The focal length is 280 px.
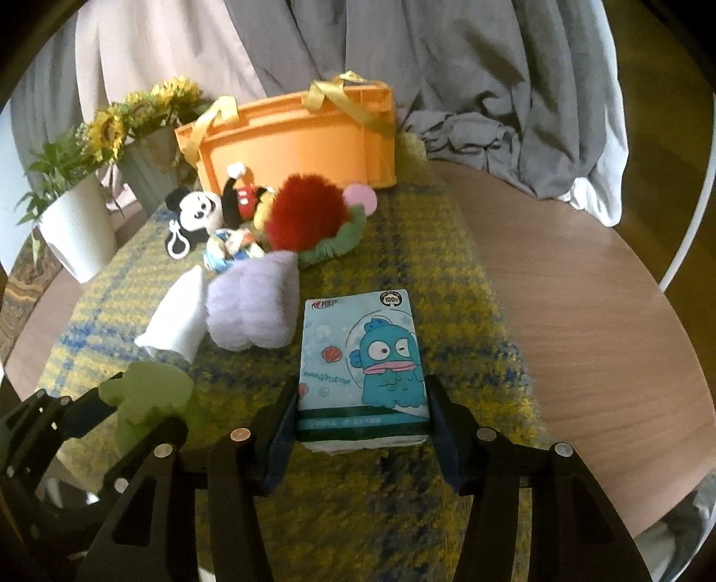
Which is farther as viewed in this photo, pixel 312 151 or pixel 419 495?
pixel 312 151

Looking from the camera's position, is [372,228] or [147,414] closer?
[147,414]

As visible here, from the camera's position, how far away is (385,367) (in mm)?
105

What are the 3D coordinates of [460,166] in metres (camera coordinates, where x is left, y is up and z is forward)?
(-0.181, 0.261, 0.440)

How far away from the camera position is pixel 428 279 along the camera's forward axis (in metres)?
0.219

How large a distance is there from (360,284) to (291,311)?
66mm

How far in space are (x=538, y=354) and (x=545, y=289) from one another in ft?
0.263

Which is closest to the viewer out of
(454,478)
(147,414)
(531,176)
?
(454,478)

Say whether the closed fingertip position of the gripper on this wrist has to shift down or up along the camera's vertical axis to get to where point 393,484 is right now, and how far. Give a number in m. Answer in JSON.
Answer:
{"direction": "down", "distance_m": 0.052}

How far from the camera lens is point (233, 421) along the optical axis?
144mm

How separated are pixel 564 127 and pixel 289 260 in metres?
0.416

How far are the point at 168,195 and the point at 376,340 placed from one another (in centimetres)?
33.0

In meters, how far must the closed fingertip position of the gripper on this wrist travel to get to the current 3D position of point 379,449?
0.039

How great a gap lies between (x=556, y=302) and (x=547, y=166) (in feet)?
0.900

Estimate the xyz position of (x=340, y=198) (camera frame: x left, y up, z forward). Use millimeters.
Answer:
(18, 89, 213)

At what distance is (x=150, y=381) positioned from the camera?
0.102 m

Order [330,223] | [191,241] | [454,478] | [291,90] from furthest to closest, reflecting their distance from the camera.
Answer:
[291,90], [191,241], [330,223], [454,478]

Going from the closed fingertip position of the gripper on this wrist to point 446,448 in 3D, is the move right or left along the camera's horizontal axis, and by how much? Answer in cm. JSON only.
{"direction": "right", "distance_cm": 2.5}

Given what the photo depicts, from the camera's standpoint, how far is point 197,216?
0.262m

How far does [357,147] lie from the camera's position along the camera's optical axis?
0.984ft

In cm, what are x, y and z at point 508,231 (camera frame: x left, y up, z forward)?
(-16.9, 8.9, 28.1)

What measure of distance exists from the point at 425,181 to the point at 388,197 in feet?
0.270

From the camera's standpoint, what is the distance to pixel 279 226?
21.1 centimetres

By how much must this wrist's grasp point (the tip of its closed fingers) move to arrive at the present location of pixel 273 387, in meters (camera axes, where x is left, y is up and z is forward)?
(0.056, -0.013, 0.031)

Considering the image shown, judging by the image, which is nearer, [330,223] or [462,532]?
[462,532]

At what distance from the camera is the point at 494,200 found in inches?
13.31

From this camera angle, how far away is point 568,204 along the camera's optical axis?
1.134 feet
